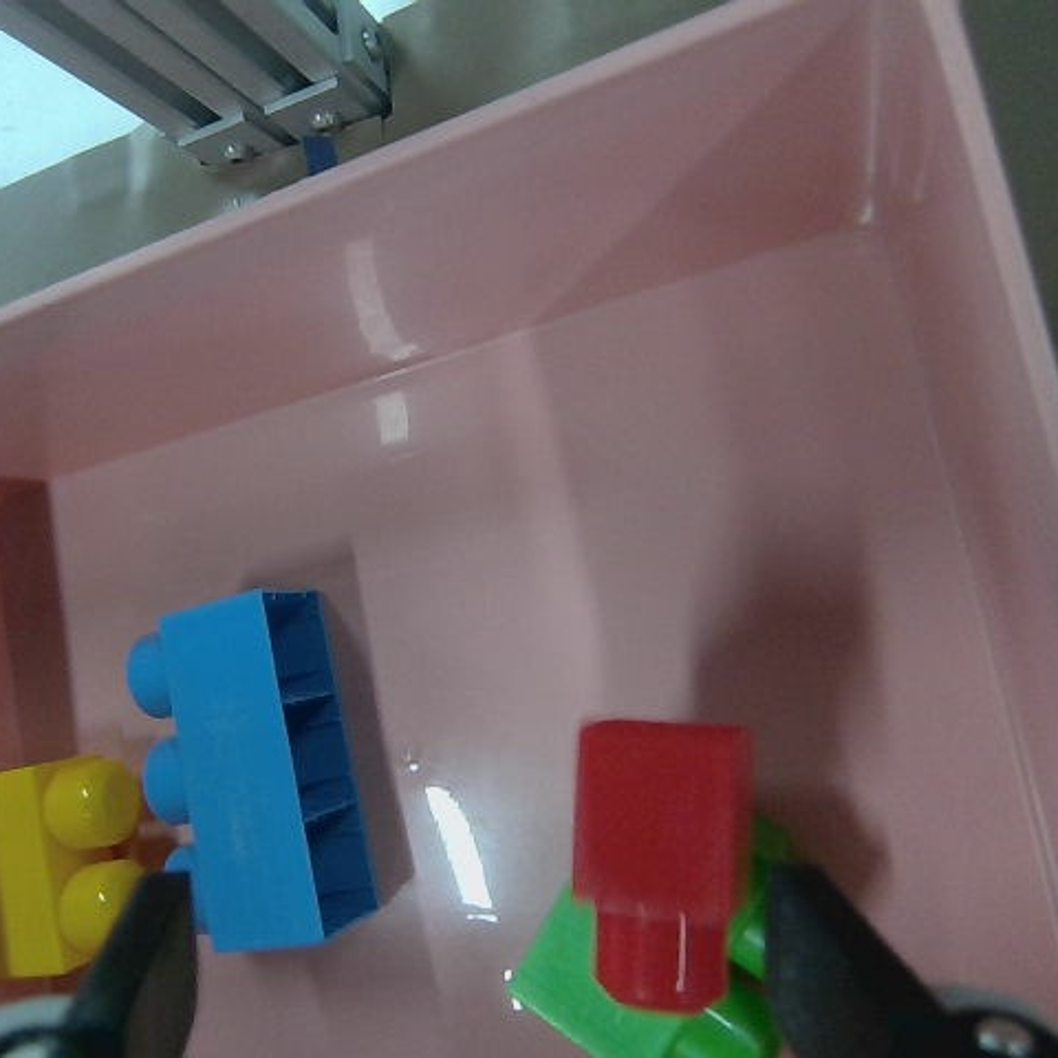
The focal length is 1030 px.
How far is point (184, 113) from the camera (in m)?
0.306
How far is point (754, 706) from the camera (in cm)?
25.8
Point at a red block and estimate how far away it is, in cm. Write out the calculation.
Position in the image: (662, 787)
Edge pixels: (654, 1007), (667, 723)
Size in the image = sqrt((667 - 654)^2 + (1007 - 723)^2) = 284 px
Physical size ≈ 5.6 cm
Distance = focal length * physical size / size in the image = 1030 * 5.6 / 284 = 20.3 cm
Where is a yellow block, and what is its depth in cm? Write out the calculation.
Position in the image: (34, 825)
Edge pixels: (38, 765), (70, 970)
Size in the image = sqrt((70 - 38)^2 + (970 - 765)^2) = 207 px
Physical size ≈ 6.2 cm
Distance = focal length * physical size / size in the image = 1030 * 6.2 / 207 = 30.9 cm
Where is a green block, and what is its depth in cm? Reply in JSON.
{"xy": [554, 981], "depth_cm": 24.4}
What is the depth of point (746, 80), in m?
0.186
